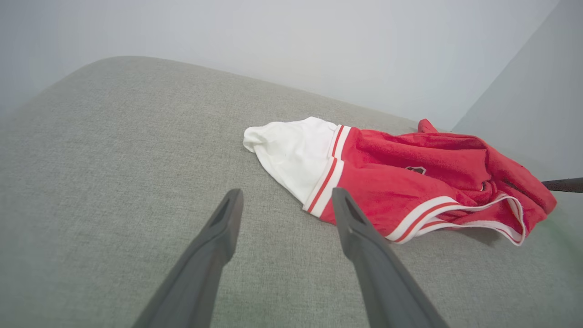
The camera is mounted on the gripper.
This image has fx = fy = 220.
How far back from the lens is the point at x=72, y=152? (Unit: cm) A rough figure will do. Just the number.
21

What's the 3D distance the point at x=186, y=98 to the point at x=518, y=30? (Unit: cm) A rough figure will do. Just the number.
79

Compute the norm of the vector from the point at x=72, y=152 to the point at x=149, y=217. (Unit: cm) A rough figure will do. Just the number.
11

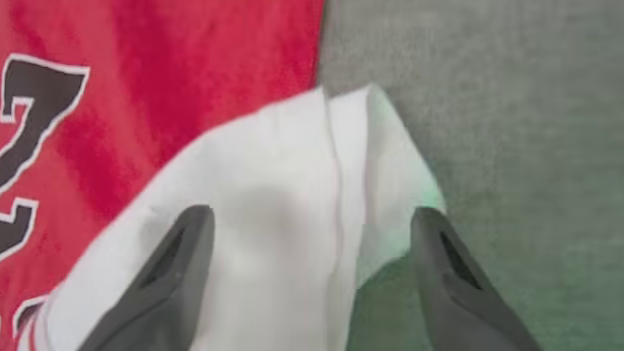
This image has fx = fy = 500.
How far back from the lens is the point at x=186, y=168? (Unit: cm) A rough figure will do. Just the number.
14

What's the 3D distance the point at x=30, y=153 to the point at x=114, y=29? (Unit: cm) A rough figure will do. Just the number.
7

Compute the norm of the vector from the point at x=186, y=168 to the point at x=127, y=154. (Unit: cm) A rough figure will do. Just the number.
6

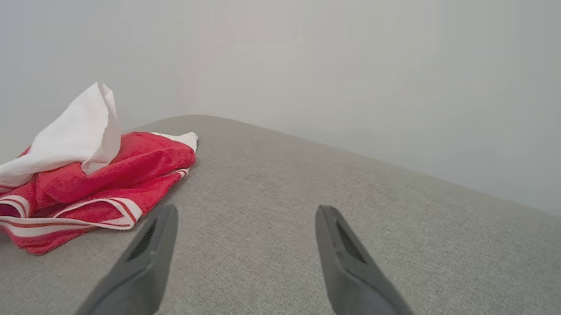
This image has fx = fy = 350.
How far back from the lens is the point at x=126, y=165? (Unit: cm) A rough figure will do. Just the number.
32

What's the 3D distance the point at x=228, y=34 to the point at x=346, y=59? (Unit: cm) A rough figure will do. Just the number.
26

Compute the norm of the vector from the point at x=475, y=21 to the point at x=238, y=184. (Unit: cm) A rough figure will do. Just the number.
38

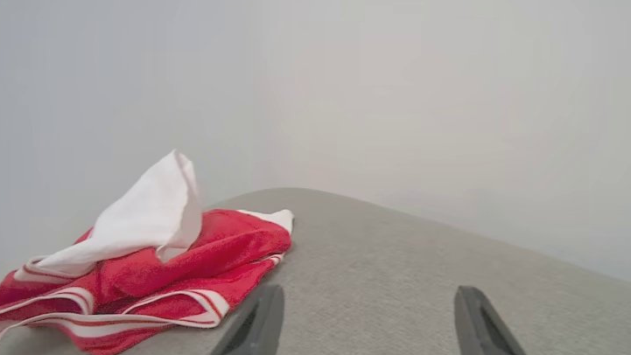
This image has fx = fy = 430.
How far back from the lens is the point at x=344, y=120? (Unit: cm) A rough figure will do. Just the number.
77

What's the 3D distance the point at x=22, y=30 to the point at x=548, y=23? (Unit: cm) A rough figure will do. Just the number.
85

Compute the norm of the vector from the point at x=546, y=281 to the point at x=617, y=345. (Unit: cm) A rough figure will do. Just the number.
8

